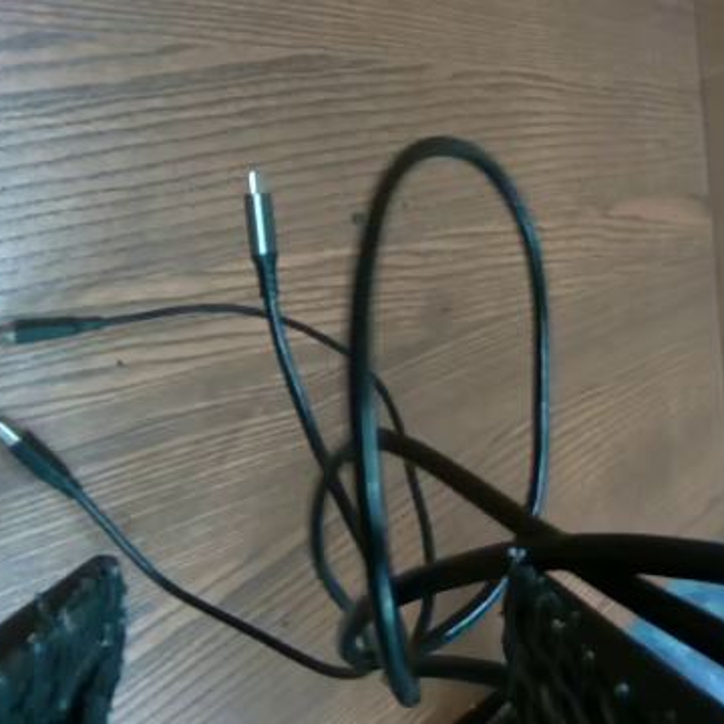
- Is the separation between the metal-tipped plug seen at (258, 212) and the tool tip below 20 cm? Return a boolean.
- false
